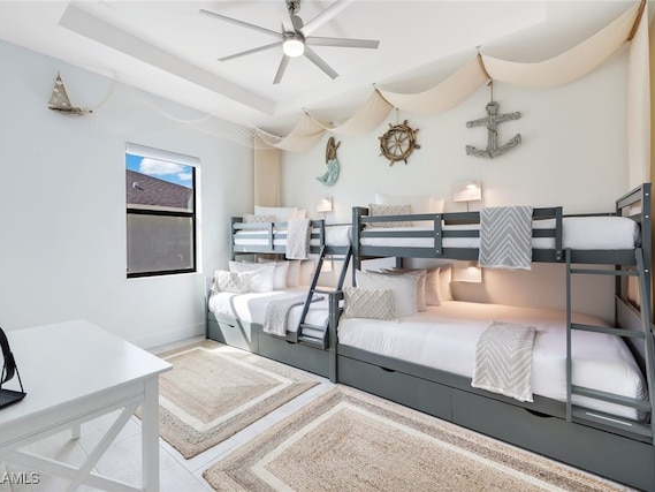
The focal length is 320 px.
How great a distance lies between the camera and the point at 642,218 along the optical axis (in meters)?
1.67

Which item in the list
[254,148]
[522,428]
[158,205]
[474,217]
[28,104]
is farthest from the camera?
[254,148]

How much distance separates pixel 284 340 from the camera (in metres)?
3.03

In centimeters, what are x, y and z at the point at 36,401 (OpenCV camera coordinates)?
(-94, 50, 104)

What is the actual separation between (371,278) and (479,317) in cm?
90

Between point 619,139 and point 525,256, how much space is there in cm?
152

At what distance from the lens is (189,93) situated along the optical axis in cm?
351

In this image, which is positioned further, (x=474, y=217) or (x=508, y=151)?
(x=508, y=151)

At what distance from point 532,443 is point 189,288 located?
3565mm

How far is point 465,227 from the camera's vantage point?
228 cm

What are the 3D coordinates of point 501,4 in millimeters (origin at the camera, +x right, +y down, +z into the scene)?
(1284, -1786, 2387)

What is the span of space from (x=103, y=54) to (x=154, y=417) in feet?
9.83

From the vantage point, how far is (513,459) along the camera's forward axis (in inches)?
68.9

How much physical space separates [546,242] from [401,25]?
80.9 inches

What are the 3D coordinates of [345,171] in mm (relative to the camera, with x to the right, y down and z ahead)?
(235, -956, 4133)

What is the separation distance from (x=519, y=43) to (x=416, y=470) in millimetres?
3190

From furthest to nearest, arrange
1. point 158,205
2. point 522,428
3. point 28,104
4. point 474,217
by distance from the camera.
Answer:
point 158,205 > point 28,104 > point 474,217 > point 522,428

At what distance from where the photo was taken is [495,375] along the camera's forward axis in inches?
72.7

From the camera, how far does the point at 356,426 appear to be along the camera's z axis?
206 centimetres

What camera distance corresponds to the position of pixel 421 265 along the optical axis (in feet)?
11.6

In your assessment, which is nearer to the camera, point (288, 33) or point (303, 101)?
point (288, 33)

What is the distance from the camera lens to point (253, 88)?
12.3 ft
